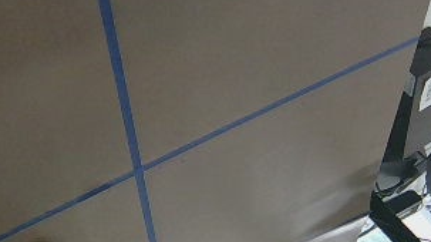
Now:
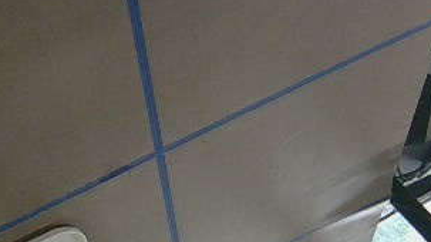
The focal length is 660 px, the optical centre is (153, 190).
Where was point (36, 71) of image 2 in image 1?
[14, 93]
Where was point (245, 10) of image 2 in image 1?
[220, 33]
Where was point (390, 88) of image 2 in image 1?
[366, 107]
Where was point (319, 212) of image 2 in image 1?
[298, 228]
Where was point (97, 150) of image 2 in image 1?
[76, 169]
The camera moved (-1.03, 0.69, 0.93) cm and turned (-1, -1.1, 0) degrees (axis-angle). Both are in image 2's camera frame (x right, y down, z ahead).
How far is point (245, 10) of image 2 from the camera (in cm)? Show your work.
In image 1: (220, 33)
Lens distortion: small
With the camera's turn undone = (220, 33) rotated by (1, 1.1, 0) degrees = (233, 20)
Disparity in x = 233 - 245 = -12 px
Pixels from centre = 233 - 153 = 80 px
Depth = (focal length · move right - pixels from centre · move ahead) / disparity = (660 · (-1.03) - 80 · 0.93) / (-12) = (-679.8 - 74.4) / (-12) = -754.2 / (-12) = 62.9 cm
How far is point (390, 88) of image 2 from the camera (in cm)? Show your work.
In image 1: (366, 107)
Lens distortion: small
With the camera's turn undone = (366, 107) rotated by (1, 1.1, 0) degrees = (381, 95)
Disparity in x = 381 - 390 = -9 px, too small to triangulate
Depth ≈ 87.8 cm
